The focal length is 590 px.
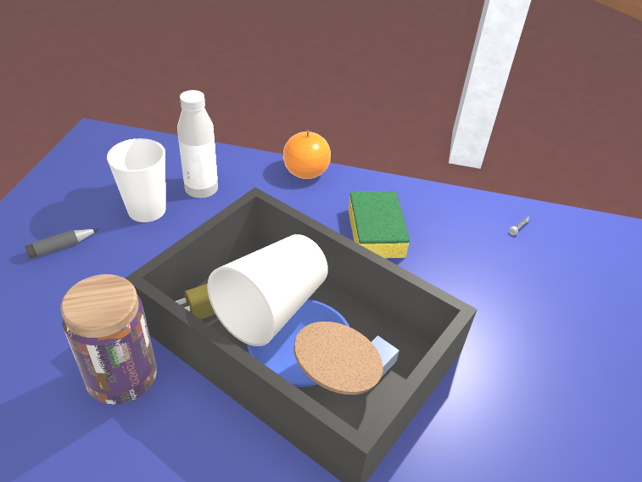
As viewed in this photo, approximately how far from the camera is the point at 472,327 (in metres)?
0.682

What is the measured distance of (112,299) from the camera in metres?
0.524

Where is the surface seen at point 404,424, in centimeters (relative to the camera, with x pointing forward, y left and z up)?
(57.0, -8.0, -17.6)

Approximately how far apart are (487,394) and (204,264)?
0.343 m

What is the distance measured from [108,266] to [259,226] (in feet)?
0.619

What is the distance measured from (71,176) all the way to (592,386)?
71.7cm

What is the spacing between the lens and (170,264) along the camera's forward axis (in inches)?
25.04

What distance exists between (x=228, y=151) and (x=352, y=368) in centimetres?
45.2

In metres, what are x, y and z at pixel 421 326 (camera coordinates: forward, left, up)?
(0.651, -0.110, -0.093)

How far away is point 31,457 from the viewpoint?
1.771 feet

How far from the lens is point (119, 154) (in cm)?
75.2

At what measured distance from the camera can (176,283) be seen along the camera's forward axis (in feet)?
2.174

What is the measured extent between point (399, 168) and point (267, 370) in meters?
2.051

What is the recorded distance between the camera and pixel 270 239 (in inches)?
29.28

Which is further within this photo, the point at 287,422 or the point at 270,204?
the point at 270,204

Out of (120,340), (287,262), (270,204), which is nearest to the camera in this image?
(120,340)

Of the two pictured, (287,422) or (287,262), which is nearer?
(287,422)

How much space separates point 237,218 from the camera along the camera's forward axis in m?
0.703

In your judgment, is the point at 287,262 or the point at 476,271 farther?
the point at 476,271

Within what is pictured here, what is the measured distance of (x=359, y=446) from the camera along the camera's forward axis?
0.487 metres

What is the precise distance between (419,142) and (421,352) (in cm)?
210.6

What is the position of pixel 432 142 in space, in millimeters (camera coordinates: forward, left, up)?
(2659, -495, 436)

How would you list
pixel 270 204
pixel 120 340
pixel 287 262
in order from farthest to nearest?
pixel 270 204 > pixel 287 262 > pixel 120 340
